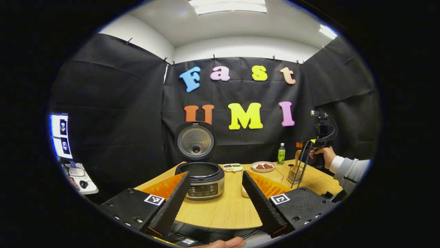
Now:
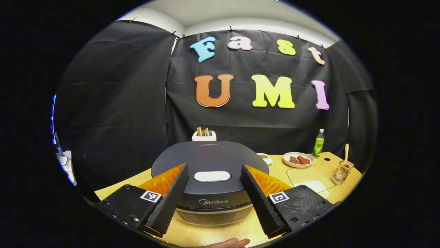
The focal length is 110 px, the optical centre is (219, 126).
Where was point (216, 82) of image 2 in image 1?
[200, 111]
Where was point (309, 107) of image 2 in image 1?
[275, 125]
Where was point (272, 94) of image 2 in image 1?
[244, 119]
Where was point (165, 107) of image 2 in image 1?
[161, 130]
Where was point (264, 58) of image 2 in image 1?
[238, 87]
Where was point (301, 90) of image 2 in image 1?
[269, 112]
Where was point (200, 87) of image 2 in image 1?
[189, 115]
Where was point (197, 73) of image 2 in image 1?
[186, 102]
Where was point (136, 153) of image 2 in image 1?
[141, 166]
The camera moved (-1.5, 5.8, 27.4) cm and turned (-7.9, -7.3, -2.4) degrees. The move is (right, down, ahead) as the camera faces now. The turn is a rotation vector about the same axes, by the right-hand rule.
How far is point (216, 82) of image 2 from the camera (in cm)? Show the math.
Match in image 1: (200, 111)
Lens distortion: too large to triangulate
Estimated depth ≈ 78.4 cm
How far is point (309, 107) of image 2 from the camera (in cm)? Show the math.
Match in image 1: (275, 125)
Lens distortion: too large to triangulate
Estimated depth ≈ 62.7 cm
